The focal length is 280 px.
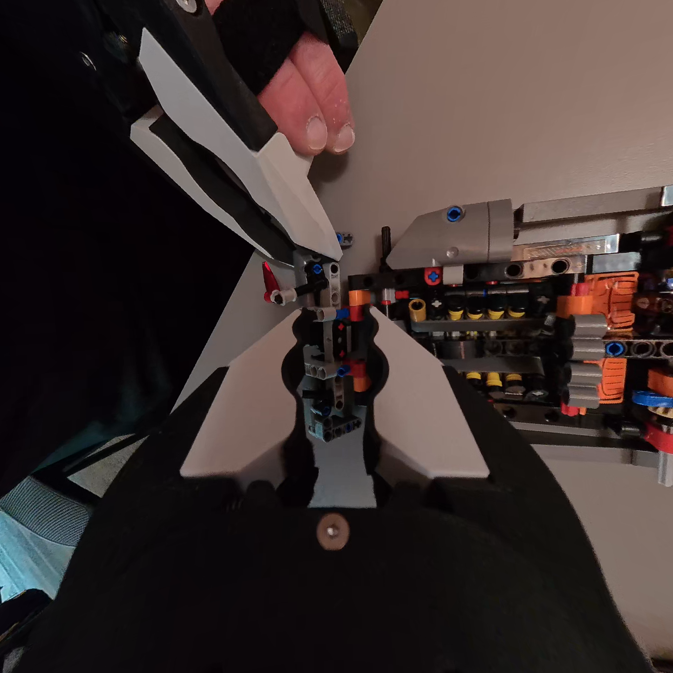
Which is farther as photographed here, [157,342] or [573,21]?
[157,342]

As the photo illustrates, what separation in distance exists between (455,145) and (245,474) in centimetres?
17.0

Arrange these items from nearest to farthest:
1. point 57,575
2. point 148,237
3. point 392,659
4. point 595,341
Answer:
point 392,659
point 595,341
point 148,237
point 57,575

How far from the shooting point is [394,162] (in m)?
0.154

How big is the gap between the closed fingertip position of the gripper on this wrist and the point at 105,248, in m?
0.191

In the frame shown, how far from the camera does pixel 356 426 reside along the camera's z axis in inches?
6.97

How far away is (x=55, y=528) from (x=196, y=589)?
497 mm

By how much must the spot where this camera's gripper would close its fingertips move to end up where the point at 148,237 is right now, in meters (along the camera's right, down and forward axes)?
(-0.161, -0.069, 0.088)

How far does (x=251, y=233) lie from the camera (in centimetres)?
15.0

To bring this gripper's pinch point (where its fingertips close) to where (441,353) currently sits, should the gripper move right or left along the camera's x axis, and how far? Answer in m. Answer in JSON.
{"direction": "right", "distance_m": 0.049}

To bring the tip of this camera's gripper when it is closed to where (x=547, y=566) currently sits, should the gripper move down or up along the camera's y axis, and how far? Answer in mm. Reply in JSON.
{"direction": "down", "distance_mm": 54}

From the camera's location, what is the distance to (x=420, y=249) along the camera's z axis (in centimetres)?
11.4

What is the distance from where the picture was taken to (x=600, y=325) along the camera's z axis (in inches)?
3.54

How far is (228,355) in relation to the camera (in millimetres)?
218

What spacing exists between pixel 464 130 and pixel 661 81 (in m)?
0.072

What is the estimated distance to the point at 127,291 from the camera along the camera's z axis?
0.227m

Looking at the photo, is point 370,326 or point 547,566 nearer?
point 547,566

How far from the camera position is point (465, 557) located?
46 mm

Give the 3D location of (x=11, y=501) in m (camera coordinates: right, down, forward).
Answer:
(-0.429, 0.218, 0.373)

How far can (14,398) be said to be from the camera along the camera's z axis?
0.184 m

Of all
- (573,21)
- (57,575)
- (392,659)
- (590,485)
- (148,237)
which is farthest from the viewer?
(57,575)

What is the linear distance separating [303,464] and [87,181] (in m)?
0.254

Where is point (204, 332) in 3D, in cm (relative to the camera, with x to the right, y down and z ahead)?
(-14.0, -0.5, 30.0)

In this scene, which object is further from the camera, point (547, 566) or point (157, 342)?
point (157, 342)

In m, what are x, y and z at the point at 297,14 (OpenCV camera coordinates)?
(-0.014, -0.111, 0.097)

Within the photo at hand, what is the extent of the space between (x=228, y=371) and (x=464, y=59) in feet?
0.586

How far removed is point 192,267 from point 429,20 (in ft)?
0.816
